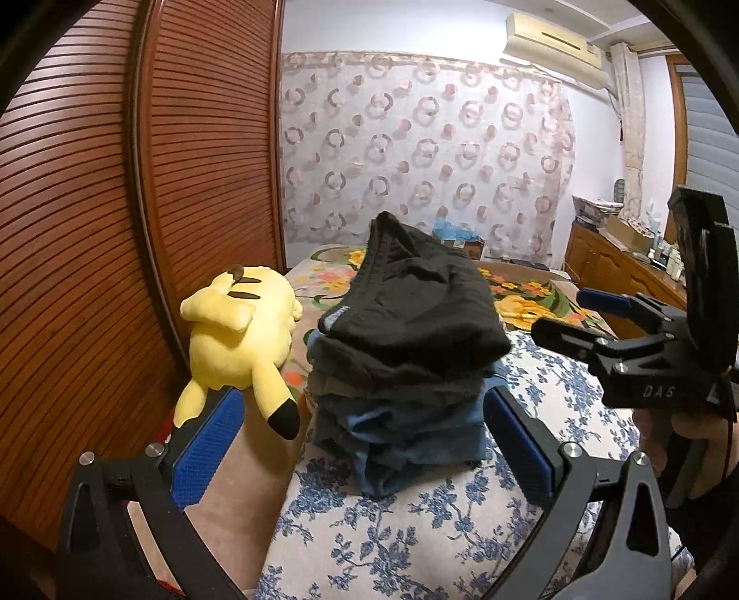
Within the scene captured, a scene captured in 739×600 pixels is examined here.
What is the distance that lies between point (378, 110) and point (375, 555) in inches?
84.04

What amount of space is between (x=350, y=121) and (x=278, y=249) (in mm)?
1204

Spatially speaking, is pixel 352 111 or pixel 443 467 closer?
pixel 443 467

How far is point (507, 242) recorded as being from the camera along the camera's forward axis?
6.224ft

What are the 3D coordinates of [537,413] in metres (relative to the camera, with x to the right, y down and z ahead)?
(0.213, 0.127, 0.284)

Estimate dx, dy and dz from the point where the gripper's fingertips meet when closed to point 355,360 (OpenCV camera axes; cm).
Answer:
(-0.5, 0.1, 6.8)

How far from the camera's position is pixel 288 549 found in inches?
6.37

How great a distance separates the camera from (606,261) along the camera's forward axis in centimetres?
136.3

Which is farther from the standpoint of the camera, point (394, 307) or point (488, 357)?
point (394, 307)

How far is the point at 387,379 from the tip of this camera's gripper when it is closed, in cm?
6.5

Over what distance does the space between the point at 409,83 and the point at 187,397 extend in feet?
6.90

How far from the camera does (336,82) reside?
153.9 cm

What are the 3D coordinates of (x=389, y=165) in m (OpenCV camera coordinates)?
(0.183, -0.997, 1.801)

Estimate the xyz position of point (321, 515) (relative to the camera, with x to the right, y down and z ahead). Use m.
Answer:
(-0.035, 0.173, 0.193)

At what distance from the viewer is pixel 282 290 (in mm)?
704

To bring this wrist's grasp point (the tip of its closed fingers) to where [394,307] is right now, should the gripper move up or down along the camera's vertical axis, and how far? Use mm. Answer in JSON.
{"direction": "up", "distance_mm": 36}

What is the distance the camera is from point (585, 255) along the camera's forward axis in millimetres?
1597

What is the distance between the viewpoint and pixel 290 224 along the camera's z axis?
84.27 inches

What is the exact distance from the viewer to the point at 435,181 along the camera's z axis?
180.1cm

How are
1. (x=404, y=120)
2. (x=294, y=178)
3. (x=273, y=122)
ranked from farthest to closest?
(x=294, y=178)
(x=404, y=120)
(x=273, y=122)

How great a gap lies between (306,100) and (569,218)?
2.18 m

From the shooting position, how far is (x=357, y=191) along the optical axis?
1.92 m

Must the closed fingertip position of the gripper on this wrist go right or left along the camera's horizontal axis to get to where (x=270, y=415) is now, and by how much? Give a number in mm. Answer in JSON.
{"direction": "left", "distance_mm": 146}

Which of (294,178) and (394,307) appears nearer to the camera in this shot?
(394,307)

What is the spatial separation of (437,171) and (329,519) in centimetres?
201.5

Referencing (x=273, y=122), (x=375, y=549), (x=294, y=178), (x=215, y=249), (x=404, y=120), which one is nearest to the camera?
(x=375, y=549)

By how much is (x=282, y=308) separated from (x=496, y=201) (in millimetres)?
1781
